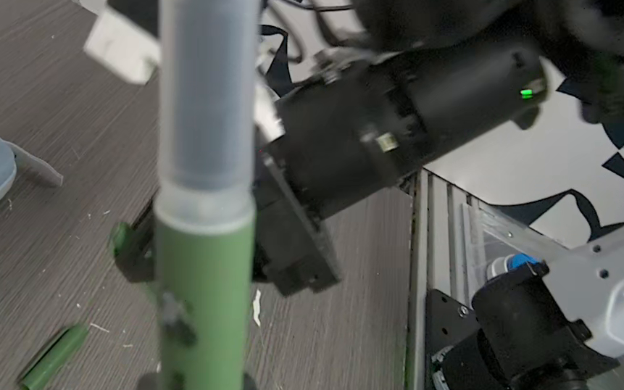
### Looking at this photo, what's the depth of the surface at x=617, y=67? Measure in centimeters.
19.5cm or so.

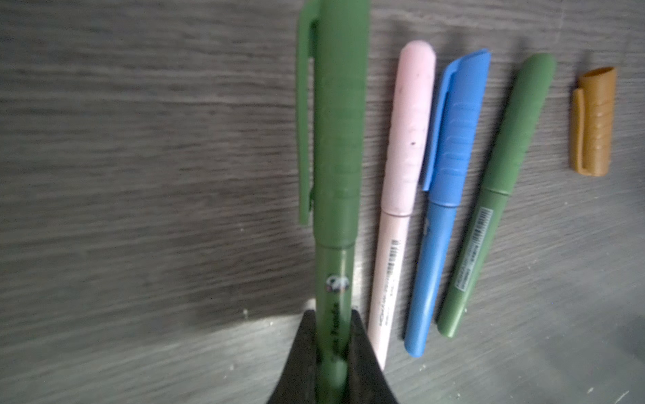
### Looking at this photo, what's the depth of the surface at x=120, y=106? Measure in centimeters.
6.5cm or so.

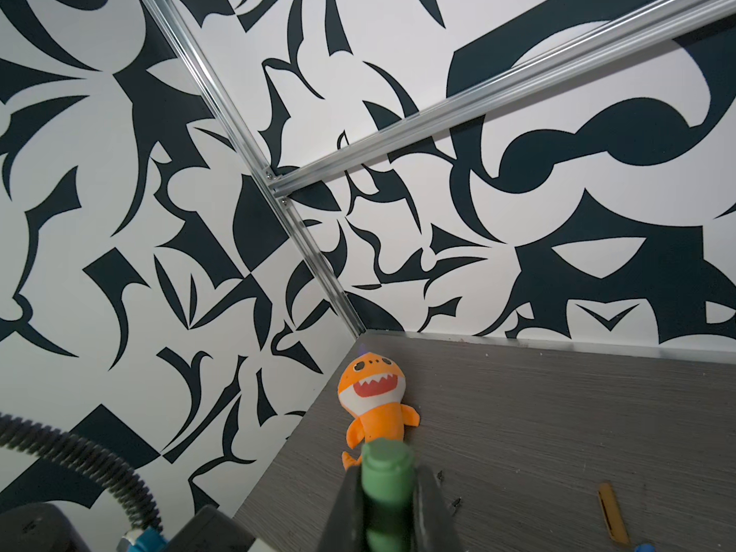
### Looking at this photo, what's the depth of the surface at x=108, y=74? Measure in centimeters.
62.0cm or so.

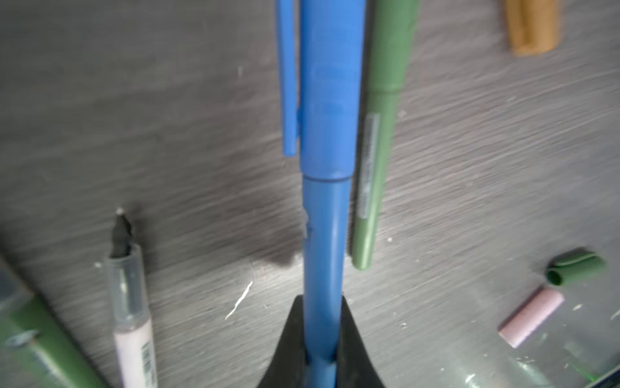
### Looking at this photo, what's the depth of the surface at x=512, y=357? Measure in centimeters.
21.9cm or so.

